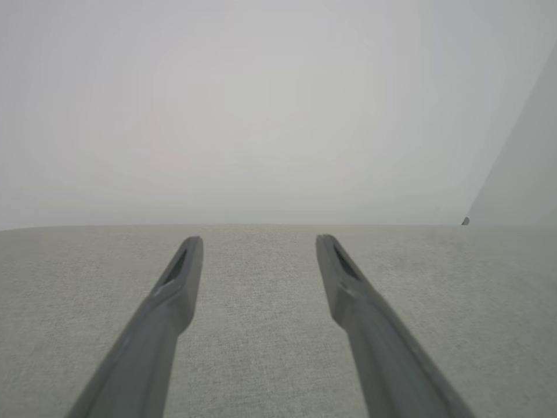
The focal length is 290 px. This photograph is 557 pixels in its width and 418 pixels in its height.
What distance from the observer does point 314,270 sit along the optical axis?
12.71 inches

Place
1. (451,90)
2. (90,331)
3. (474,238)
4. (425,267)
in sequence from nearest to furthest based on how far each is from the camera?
(90,331) < (425,267) < (474,238) < (451,90)

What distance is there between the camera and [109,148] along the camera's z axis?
439 mm

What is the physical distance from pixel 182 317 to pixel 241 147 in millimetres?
447

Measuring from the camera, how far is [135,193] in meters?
0.486

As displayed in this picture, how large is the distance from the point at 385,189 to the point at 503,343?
419mm

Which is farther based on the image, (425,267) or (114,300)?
(425,267)

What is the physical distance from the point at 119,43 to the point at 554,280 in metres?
0.660

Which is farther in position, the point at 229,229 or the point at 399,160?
the point at 399,160

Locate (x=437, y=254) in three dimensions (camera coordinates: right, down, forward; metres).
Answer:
(0.207, 0.059, 0.386)

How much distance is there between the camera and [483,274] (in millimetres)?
361

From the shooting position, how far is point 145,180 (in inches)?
18.92

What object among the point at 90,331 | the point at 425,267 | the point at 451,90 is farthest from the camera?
the point at 451,90

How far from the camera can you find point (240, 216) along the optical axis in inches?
22.43

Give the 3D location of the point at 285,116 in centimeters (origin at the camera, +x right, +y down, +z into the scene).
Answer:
(1.0, -16.2, 49.7)

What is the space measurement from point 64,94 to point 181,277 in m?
0.454

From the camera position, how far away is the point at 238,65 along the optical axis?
0.429 m

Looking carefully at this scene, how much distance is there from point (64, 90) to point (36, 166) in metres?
0.135

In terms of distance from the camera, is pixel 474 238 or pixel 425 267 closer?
pixel 425 267

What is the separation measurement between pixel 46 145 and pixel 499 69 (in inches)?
33.50

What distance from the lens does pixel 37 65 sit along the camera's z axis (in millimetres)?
351

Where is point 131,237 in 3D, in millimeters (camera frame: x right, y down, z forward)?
(-184, 35, 342)

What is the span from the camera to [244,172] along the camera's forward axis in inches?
20.77
